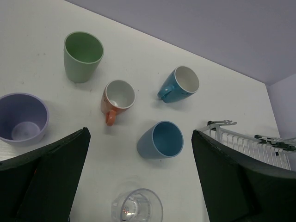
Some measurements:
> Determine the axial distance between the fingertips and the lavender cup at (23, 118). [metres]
0.126 m
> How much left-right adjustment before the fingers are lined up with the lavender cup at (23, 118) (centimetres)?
left: 23.4 cm
